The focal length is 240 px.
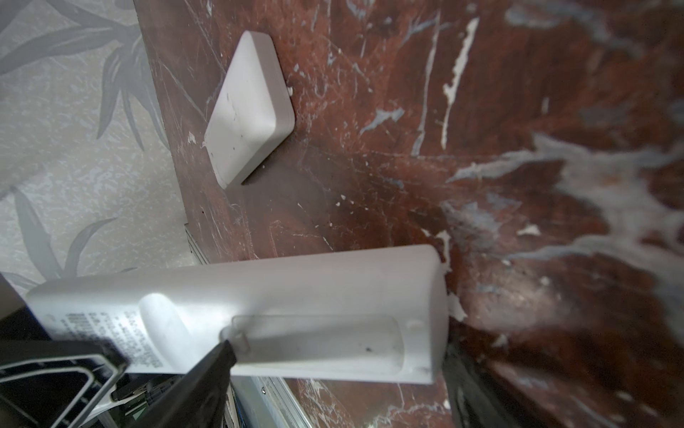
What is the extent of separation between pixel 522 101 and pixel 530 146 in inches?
0.43

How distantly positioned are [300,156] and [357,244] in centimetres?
5.9

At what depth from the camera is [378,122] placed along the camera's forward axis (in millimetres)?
95

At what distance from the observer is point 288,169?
0.157m

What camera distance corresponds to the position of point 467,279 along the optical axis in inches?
3.29

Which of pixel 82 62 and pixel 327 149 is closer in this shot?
pixel 327 149

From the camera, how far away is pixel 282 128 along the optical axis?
13.5 cm

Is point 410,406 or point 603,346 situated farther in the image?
point 410,406

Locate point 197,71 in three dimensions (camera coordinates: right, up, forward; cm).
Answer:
(-13.9, 13.9, 24.7)

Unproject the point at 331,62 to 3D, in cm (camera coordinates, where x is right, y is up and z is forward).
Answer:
(-0.1, 6.3, 10.6)

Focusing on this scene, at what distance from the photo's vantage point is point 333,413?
0.199 m

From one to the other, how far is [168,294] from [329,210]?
0.081m

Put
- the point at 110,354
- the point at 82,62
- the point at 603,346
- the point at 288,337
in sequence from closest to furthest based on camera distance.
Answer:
the point at 603,346 < the point at 288,337 < the point at 110,354 < the point at 82,62

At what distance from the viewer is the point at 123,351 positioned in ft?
0.357

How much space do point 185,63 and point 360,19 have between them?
270mm

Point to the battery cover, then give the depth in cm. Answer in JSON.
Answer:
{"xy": [318, 340], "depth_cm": 8.4}

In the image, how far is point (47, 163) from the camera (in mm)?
447

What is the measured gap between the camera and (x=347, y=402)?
17.6 centimetres
